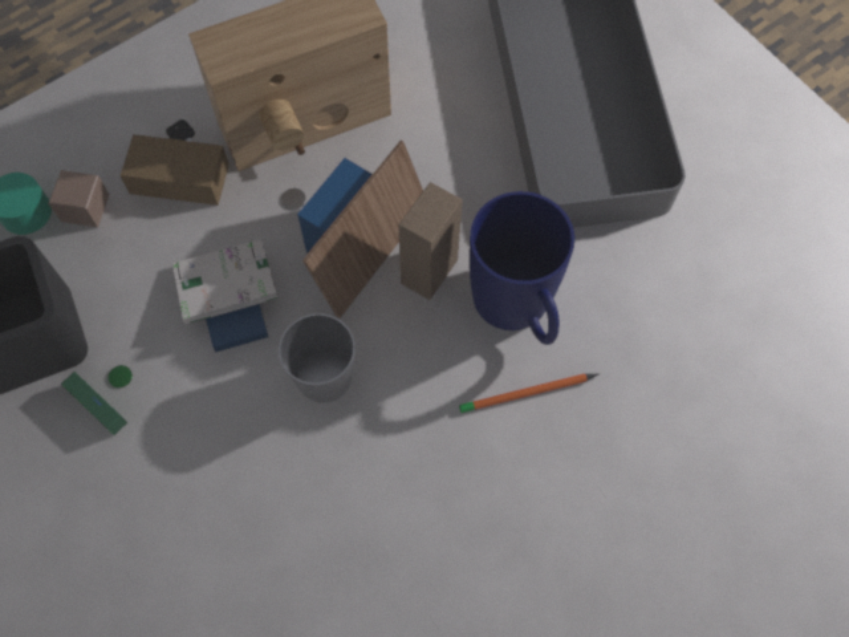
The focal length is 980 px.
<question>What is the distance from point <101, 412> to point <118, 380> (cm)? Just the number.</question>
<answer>4.2</answer>
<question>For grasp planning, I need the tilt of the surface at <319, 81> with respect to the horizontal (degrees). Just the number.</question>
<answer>90</answer>
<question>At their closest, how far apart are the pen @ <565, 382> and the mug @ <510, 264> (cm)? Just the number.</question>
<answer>3.8</answer>
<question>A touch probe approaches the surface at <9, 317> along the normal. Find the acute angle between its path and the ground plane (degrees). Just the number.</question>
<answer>90</answer>
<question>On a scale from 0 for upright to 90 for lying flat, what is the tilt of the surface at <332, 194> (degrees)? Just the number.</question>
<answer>90</answer>
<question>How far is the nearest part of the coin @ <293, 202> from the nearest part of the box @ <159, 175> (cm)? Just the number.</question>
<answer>6.1</answer>
